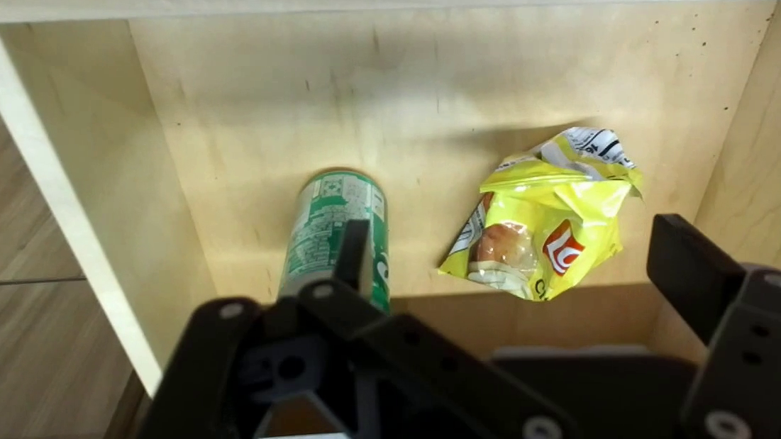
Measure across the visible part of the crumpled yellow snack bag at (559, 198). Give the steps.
Real span ≈ 10.7 cm
Edges: (511, 293), (596, 128)
Apparent span = √((596 - 511)² + (293 - 128)²) = 186 px
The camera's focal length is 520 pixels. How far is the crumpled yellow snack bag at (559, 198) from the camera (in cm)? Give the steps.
Distance = focal length × real span / apparent span = 520 × 10.7 / 186 = 29.9 cm
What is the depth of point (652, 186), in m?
0.332
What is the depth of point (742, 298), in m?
0.110
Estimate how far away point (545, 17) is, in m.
0.273
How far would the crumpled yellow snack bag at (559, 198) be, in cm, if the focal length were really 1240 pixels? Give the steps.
Distance = focal length × real span / apparent span = 1240 × 10.7 / 186 = 71.3 cm
